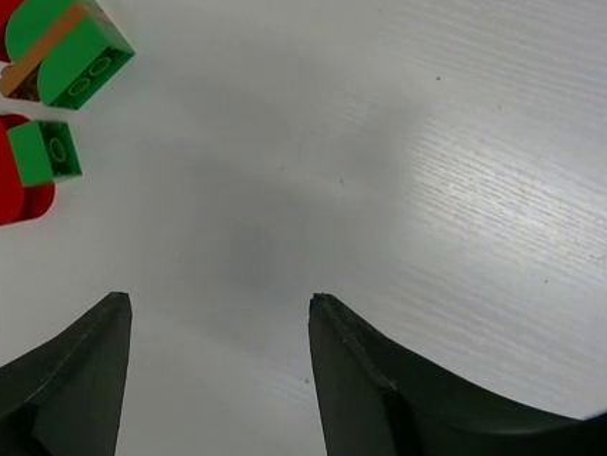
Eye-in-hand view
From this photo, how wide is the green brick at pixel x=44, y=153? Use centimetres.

roughly 3 centimeters

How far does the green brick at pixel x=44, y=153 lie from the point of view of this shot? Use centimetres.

roughly 29 centimeters

